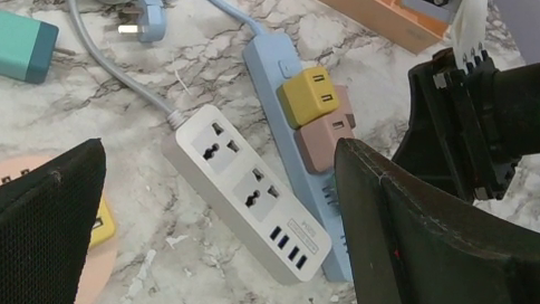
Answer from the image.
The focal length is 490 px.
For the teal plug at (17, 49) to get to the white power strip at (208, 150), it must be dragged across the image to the right.
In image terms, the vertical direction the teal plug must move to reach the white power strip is down.
